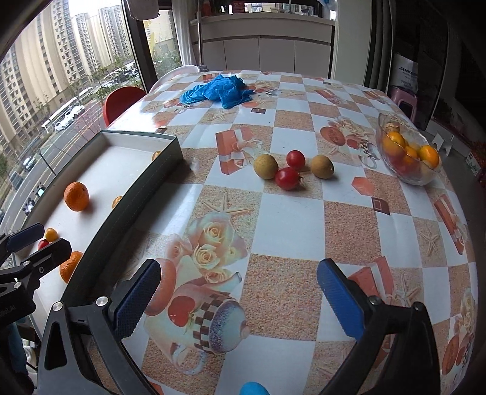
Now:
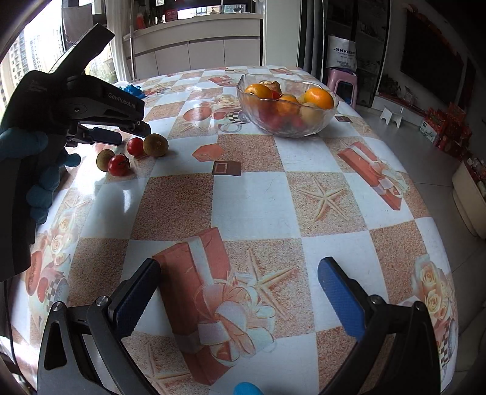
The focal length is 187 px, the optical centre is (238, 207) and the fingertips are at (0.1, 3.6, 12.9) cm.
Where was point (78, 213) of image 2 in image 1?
[238, 222]
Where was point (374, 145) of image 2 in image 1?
[452, 198]
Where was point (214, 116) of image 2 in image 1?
[349, 143]
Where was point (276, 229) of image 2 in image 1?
[412, 261]
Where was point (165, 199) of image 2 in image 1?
[347, 227]
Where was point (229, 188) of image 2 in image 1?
[386, 225]
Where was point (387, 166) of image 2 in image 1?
[458, 219]
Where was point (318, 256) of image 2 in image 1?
[428, 281]
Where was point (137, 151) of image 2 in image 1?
[299, 166]
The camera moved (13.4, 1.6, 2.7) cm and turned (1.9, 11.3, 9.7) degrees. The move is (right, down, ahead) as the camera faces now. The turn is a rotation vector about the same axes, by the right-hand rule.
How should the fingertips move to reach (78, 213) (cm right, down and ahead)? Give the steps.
Match in image 1: (238, 222)
Lens distortion: too large to triangulate
Depth ~ 14.0 cm
Right of the camera ~ -16.4 cm
Down from the camera ~ 0.6 cm
From the fingertips = (right, down, depth) - fingertips = (-16.4, 0.6, 14.0) - (0.1, 3.6, 12.9) = (-16.5, -3.0, 1.1) cm
If I closed now, would that point be between the fingertips? no
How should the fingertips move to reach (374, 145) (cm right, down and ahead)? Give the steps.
Match in image 1: (452, 198)
Lens distortion: too large to triangulate
Depth ~ 18.9 cm
Right of the camera ~ 18.1 cm
Down from the camera ~ -8.2 cm
From the fingertips = (right, down, depth) - fingertips = (18.1, -8.2, 18.9) - (0.1, 3.6, 12.9) = (18.0, -11.8, 6.0) cm
If I closed now, would that point be between the fingertips? no
